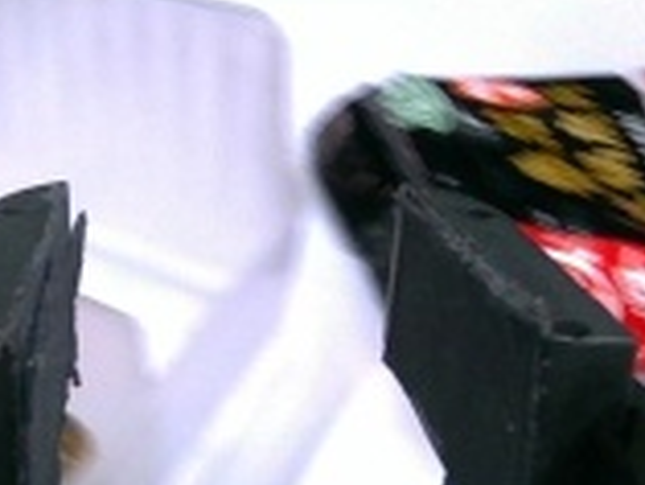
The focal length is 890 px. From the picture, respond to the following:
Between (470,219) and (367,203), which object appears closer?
(470,219)

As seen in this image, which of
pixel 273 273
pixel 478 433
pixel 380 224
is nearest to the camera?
pixel 478 433

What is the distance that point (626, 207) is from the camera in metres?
0.294

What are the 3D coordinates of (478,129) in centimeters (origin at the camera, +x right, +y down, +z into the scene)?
(5.0, -3.8, 30.8)

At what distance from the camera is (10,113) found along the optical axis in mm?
286

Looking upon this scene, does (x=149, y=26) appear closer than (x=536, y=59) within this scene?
Yes

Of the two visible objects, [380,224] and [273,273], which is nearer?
[273,273]

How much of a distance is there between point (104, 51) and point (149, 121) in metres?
0.025

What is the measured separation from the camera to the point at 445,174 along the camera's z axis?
11.32 inches

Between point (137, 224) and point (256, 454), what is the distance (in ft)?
0.296

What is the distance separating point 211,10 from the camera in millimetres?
240

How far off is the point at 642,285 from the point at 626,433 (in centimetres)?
20.0

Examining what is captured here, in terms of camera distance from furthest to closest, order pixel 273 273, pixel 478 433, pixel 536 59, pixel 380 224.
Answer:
1. pixel 536 59
2. pixel 380 224
3. pixel 273 273
4. pixel 478 433

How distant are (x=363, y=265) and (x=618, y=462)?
228 millimetres

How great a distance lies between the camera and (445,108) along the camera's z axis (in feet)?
1.039

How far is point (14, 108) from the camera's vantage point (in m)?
0.286

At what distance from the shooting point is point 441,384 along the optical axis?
0.094 m

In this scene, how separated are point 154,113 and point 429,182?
0.290ft

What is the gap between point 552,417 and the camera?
0.078m

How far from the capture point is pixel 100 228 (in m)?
0.300

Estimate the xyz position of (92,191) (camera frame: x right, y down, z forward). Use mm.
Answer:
(-78, -17, 293)

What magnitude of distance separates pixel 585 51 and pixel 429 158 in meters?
0.164

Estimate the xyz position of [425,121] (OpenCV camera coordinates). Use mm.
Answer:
(33, -41, 312)
